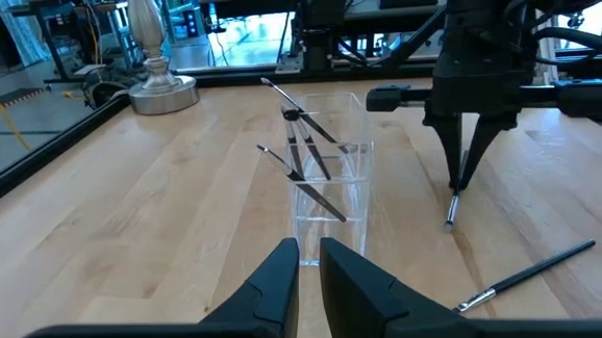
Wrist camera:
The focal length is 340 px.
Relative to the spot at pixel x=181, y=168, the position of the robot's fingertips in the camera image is lower.
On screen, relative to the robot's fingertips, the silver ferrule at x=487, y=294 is lower.
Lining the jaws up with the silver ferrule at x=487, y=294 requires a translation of 13.5 centimeters to the right and 8.7 centimeters down.
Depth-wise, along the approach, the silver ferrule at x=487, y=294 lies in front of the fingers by 9.0 centimeters.
